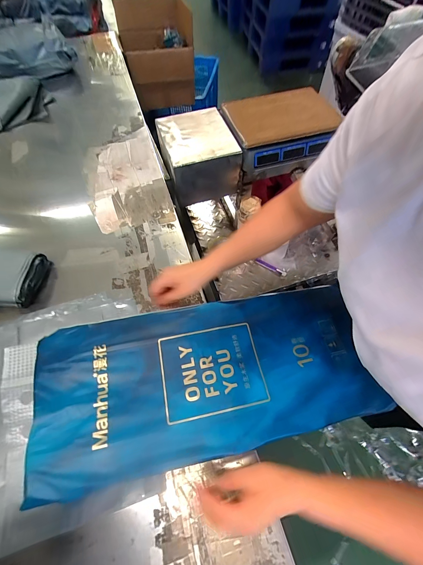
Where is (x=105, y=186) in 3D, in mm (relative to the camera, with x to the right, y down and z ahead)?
(-302, -273, 720)

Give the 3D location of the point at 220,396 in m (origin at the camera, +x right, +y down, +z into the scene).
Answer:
(0.013, 0.164, 0.366)

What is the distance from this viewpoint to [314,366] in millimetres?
410

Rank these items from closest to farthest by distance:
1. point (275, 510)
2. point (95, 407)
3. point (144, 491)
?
point (275, 510), point (95, 407), point (144, 491)

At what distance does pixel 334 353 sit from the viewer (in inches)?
16.87

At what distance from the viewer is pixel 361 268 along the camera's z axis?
300 millimetres

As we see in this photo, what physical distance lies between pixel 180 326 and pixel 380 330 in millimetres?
276

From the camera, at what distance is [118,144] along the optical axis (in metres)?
0.817

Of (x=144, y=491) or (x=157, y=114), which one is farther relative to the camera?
(x=157, y=114)

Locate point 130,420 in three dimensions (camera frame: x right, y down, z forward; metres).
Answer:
(-0.111, 0.190, 0.347)

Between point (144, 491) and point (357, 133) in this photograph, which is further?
point (144, 491)

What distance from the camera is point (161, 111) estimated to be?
145.5cm

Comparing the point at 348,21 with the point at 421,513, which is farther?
the point at 348,21

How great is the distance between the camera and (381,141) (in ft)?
0.738

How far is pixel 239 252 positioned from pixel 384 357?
263 mm

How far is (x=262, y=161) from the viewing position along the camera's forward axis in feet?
2.452

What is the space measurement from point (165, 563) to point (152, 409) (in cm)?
22.5

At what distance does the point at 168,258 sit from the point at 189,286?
0.187 metres

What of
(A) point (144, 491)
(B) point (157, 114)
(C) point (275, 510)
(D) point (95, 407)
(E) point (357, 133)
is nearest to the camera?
(E) point (357, 133)

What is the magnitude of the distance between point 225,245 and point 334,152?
21.6 cm

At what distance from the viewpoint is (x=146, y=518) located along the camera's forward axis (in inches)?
15.20

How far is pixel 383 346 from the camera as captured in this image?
287 mm

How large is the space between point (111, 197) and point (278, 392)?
64.0 cm
